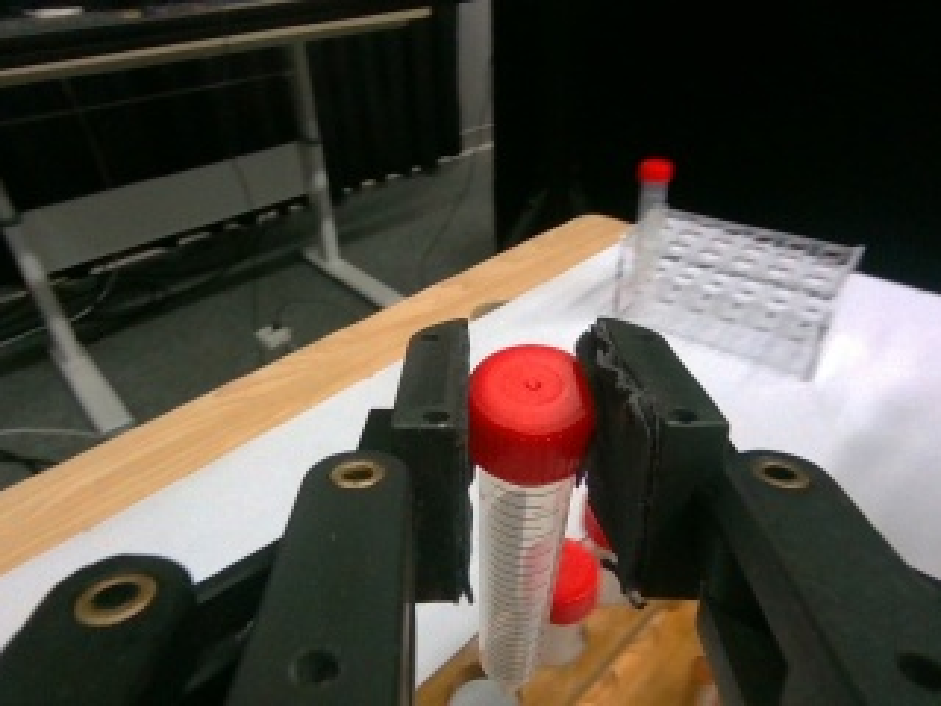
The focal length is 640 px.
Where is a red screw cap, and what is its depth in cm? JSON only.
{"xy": [577, 586], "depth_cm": 16.8}
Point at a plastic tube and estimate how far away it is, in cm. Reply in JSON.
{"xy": [527, 386], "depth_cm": 9.3}
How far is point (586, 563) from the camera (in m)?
0.173
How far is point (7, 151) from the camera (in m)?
1.623
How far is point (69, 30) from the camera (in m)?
1.065
